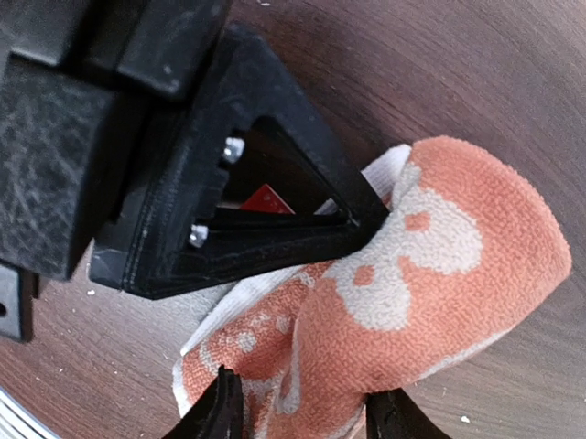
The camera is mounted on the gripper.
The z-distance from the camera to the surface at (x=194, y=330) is 13.3 cm.
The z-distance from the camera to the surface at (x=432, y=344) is 6.2 cm.
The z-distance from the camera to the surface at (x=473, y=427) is 14.3 cm.
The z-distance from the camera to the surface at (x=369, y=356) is 6.7 cm.
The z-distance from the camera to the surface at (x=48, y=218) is 3.3 cm.
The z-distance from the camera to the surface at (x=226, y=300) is 12.2 cm.
